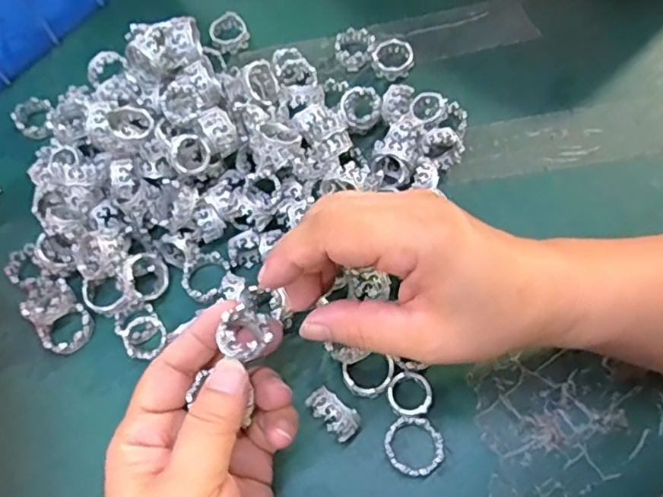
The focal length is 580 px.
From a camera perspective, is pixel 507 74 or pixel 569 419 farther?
pixel 507 74

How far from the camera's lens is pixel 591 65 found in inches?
15.36

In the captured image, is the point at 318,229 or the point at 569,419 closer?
the point at 318,229

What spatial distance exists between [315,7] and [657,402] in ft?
1.128

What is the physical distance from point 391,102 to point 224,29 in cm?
14.7

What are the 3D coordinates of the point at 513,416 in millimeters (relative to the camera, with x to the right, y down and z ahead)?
(93, 85, 295)

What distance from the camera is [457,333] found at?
0.225m

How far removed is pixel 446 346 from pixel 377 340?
0.028m

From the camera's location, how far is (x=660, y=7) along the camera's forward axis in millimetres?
401

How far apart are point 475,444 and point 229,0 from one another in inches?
14.27

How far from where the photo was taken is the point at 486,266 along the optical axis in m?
0.220

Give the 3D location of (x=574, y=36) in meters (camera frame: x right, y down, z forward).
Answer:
(0.167, -0.146, 0.400)

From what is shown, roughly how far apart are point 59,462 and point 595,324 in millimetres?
270

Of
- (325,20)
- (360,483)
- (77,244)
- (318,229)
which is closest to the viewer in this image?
(318,229)

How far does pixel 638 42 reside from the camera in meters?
0.393

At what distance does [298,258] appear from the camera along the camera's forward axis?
8.84 inches

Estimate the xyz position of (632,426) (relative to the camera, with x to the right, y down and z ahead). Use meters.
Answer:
(0.150, 0.089, 0.290)

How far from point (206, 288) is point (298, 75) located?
158 mm

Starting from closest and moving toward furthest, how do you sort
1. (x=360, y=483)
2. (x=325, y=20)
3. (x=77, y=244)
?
(x=360, y=483) → (x=77, y=244) → (x=325, y=20)

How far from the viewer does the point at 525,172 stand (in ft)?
1.168

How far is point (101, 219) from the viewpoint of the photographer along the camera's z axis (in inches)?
13.28

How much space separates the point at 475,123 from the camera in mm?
374

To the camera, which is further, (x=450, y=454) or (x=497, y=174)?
(x=497, y=174)
